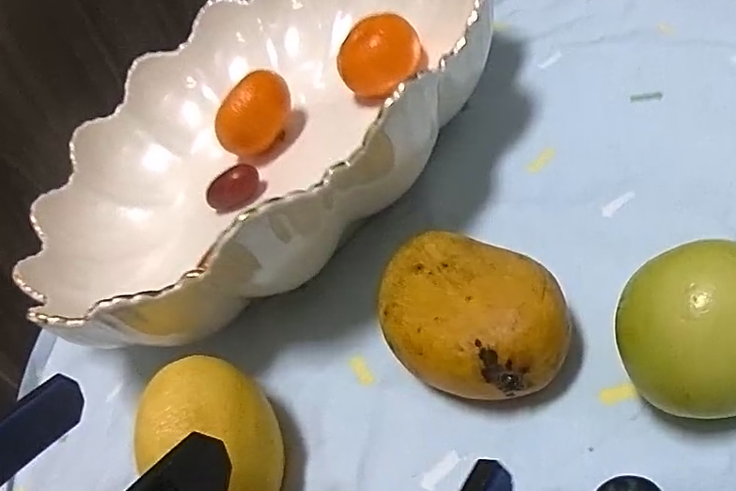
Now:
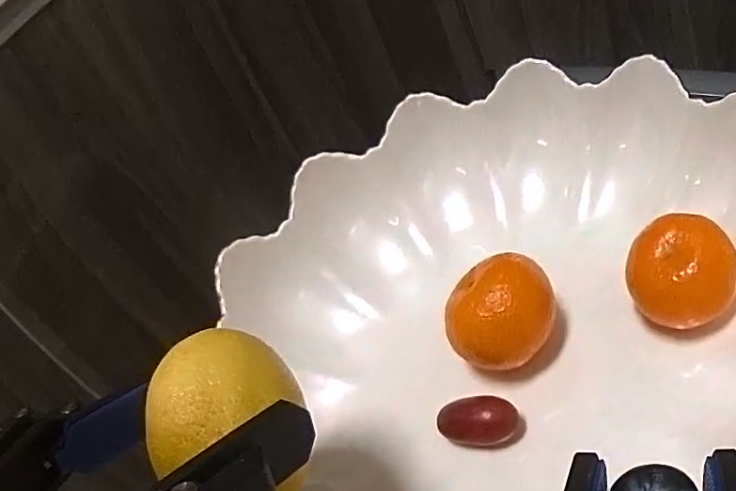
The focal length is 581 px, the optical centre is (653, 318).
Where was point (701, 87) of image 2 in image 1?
out of view
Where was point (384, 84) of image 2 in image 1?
hidden
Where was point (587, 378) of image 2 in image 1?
[313, 147]
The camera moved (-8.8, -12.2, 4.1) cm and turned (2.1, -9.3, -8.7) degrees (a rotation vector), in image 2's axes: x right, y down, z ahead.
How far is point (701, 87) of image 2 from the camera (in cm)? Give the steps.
In image 1: out of view, so can't triangulate
Depth by eye ≈ 45.8 cm
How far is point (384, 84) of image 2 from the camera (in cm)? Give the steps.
In image 1: hidden, so can't triangulate
Depth by eye ≈ 55.5 cm
